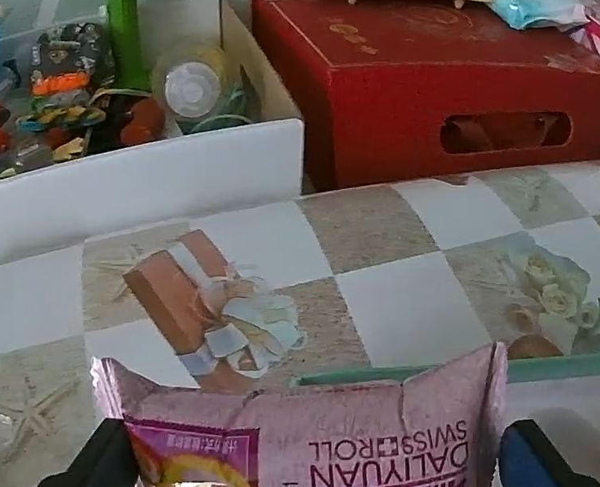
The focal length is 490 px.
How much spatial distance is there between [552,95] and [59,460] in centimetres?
44.9

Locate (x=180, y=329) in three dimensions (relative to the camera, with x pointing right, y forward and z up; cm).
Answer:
(-5.4, 21.6, -3.8)

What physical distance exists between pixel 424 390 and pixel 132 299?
164 mm

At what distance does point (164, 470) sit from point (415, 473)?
5.4 cm

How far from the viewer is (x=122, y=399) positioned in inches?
4.08

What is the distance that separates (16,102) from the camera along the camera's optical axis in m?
0.39

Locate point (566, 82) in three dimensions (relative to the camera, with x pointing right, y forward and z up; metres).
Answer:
(0.240, 0.387, 0.153)

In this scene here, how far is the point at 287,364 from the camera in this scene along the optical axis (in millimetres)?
208

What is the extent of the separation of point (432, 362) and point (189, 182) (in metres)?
0.17

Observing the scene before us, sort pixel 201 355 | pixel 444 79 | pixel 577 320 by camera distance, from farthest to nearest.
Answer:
pixel 444 79 > pixel 577 320 > pixel 201 355

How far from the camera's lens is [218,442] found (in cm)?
9.7

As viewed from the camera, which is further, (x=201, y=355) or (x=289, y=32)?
(x=289, y=32)

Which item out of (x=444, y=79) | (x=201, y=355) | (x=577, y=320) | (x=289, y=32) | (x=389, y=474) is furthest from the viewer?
(x=289, y=32)

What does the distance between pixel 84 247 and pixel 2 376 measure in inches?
3.38

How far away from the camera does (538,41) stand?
0.43m

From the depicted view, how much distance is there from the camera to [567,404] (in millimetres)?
189

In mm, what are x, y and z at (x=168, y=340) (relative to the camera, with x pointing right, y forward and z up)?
(-59, 212, -42)

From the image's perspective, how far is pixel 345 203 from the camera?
0.920ft

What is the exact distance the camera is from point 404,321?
22.5 cm

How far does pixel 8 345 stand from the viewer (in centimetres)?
20.2

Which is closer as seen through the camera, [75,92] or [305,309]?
[305,309]

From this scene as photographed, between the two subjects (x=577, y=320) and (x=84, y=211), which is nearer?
(x=577, y=320)

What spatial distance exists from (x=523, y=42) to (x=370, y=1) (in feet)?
0.53
